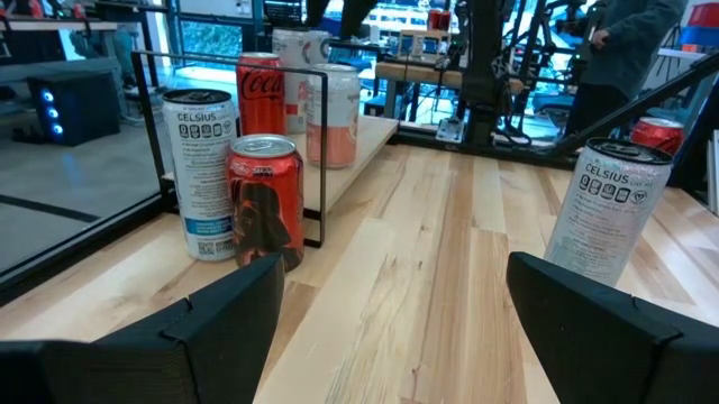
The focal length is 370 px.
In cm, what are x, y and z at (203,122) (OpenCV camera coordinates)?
(-12.6, -6.7, 28.8)

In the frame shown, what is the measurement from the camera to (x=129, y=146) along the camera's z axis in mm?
2890

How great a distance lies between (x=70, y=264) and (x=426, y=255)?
1.184ft

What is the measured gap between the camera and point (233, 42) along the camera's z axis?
3330 millimetres

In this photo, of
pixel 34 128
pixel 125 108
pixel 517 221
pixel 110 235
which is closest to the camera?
pixel 110 235

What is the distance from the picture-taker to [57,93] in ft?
8.473

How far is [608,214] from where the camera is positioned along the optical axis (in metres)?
0.266

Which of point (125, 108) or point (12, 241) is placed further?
point (125, 108)

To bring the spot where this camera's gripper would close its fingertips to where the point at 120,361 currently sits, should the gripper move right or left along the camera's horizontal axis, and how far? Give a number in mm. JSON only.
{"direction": "left", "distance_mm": 40}

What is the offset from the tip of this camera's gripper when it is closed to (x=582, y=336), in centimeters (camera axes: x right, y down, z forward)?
(3.6, 0.8, -3.4)

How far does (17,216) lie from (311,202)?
2.192 metres

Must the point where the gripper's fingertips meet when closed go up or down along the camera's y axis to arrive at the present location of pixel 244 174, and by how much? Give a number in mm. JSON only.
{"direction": "up", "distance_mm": 45}

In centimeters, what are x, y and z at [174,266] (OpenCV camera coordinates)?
(-18.7, 5.9, 35.9)

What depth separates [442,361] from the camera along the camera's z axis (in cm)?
29.0

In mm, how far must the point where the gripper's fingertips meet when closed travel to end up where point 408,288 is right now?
261

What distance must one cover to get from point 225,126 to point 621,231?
320mm

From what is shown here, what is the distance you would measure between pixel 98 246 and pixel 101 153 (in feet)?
9.557

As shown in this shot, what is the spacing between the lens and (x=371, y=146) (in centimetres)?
59.8

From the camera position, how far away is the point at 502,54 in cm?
62.9

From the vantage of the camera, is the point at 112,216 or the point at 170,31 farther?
the point at 170,31

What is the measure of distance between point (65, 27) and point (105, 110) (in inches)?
27.92

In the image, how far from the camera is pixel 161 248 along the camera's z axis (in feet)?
1.255

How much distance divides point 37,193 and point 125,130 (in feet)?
4.677

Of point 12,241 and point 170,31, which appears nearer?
point 12,241

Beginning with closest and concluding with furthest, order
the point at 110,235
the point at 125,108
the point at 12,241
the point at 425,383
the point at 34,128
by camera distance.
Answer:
the point at 425,383 → the point at 110,235 → the point at 12,241 → the point at 34,128 → the point at 125,108

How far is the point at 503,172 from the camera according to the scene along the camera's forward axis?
683mm

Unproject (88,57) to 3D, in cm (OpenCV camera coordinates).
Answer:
(-244.0, -132.4, 319.6)
